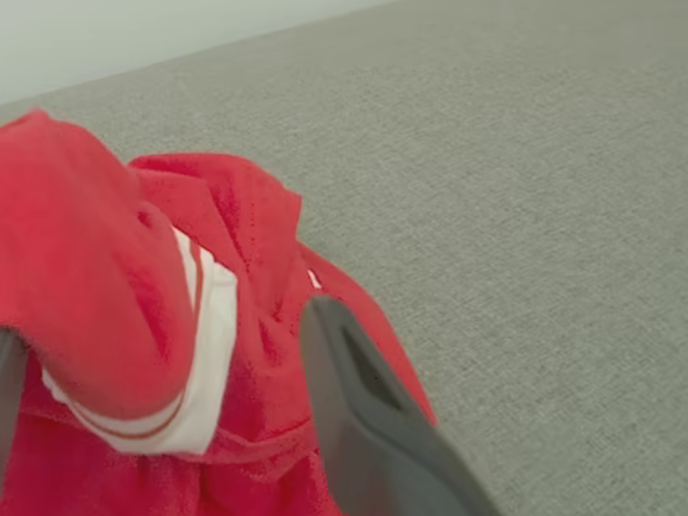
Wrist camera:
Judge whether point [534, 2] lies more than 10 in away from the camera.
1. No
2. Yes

2

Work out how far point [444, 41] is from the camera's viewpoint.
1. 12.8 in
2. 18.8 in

2

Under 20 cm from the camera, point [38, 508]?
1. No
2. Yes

2

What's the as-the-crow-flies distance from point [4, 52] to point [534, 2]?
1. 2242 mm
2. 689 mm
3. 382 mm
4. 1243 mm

3

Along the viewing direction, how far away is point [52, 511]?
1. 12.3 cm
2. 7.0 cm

1

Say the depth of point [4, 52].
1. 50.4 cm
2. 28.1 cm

1

